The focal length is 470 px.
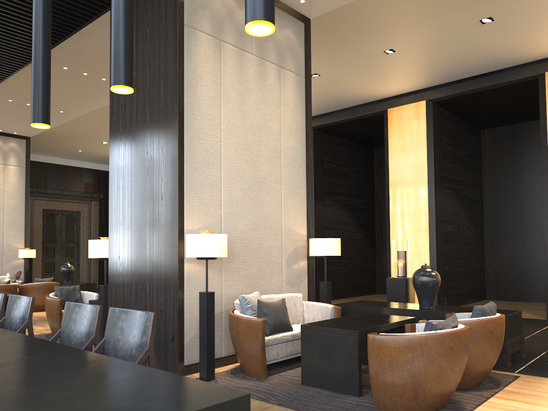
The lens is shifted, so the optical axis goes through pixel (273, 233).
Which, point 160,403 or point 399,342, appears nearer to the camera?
point 160,403

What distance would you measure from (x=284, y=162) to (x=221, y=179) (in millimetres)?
1063

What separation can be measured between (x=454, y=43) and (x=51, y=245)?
13359 mm

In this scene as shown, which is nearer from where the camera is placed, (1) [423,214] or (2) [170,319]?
(2) [170,319]

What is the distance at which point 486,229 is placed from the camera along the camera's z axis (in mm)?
11408

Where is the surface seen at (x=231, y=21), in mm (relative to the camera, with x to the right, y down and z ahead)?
(-453, -2292, 5112)

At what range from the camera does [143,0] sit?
16.2 ft

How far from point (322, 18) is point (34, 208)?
1198 cm

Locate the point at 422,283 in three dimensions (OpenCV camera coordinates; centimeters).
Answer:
(163, 55, 521)

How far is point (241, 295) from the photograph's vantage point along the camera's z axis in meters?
5.06

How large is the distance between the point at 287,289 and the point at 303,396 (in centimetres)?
199

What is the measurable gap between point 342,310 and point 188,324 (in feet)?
6.78

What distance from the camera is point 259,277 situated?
5291 mm

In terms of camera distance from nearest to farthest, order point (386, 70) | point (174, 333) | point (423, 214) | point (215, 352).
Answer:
point (174, 333), point (215, 352), point (386, 70), point (423, 214)

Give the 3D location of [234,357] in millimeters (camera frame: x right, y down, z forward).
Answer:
(-416, 1297, 4949)

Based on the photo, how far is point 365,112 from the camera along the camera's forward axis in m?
10.3

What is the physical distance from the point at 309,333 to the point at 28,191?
10.4 meters

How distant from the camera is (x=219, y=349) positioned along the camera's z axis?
4808 mm

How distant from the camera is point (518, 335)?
4824 mm

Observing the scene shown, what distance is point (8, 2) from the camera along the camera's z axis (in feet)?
17.1

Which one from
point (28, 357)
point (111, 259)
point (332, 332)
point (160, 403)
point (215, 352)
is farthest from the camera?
point (111, 259)

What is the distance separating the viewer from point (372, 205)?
13331 millimetres

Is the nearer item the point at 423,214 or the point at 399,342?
the point at 399,342
